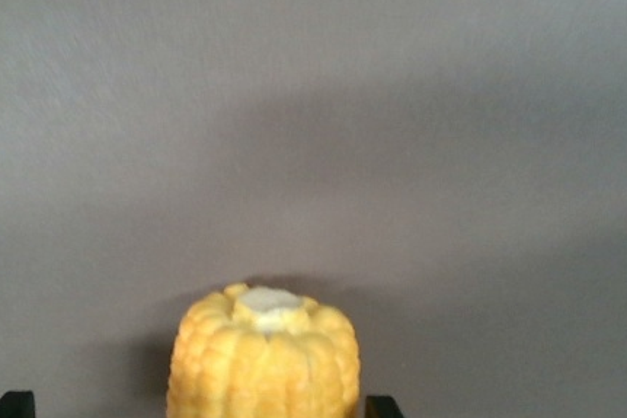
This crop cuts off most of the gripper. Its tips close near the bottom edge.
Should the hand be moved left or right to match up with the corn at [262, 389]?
Should be right.
